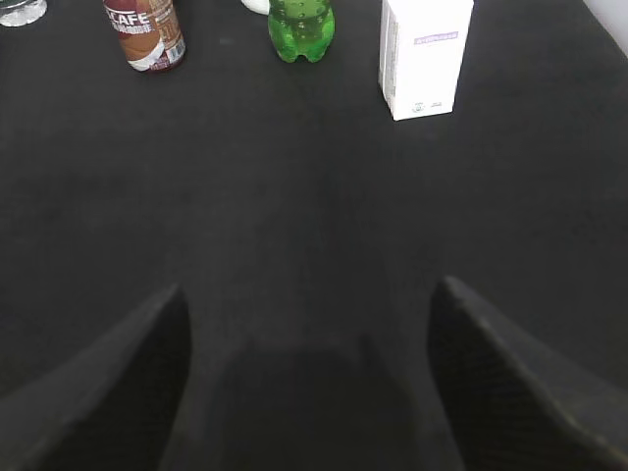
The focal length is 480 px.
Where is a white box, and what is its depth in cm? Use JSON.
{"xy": [424, 31], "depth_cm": 32.7}
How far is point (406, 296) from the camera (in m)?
0.296
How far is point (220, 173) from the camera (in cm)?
35.9
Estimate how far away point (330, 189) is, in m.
0.345
